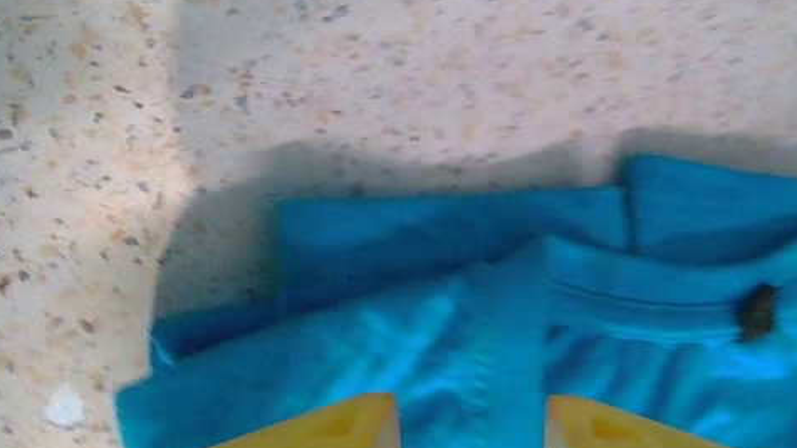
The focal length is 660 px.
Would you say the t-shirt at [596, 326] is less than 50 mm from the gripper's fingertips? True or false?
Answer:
false
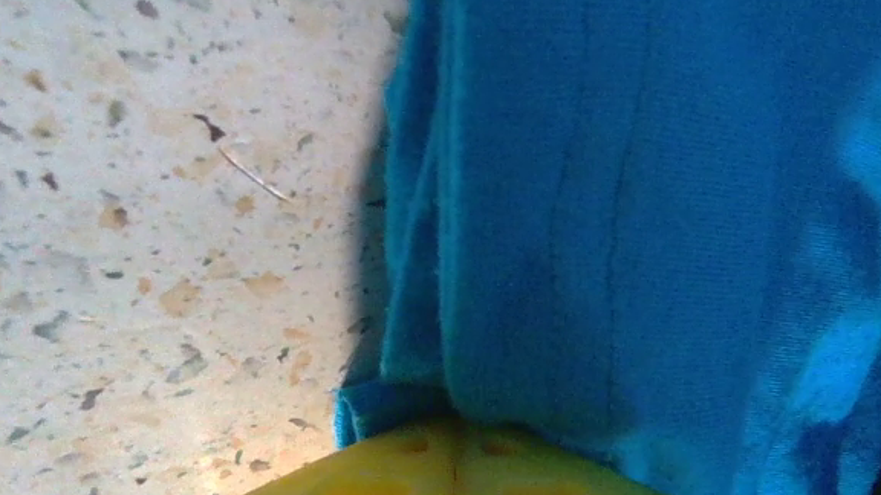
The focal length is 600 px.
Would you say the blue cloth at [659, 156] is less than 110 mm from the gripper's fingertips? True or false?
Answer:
true
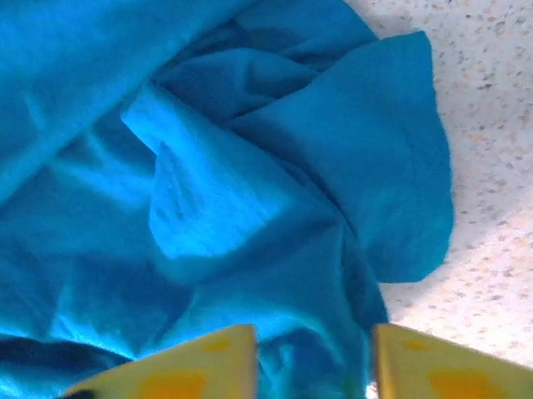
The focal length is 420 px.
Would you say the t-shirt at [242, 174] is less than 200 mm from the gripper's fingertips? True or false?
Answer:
true
